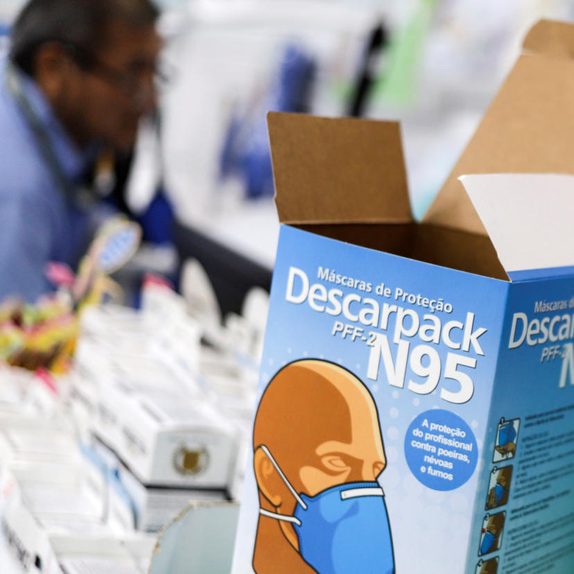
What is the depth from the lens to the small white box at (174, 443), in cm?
135.7
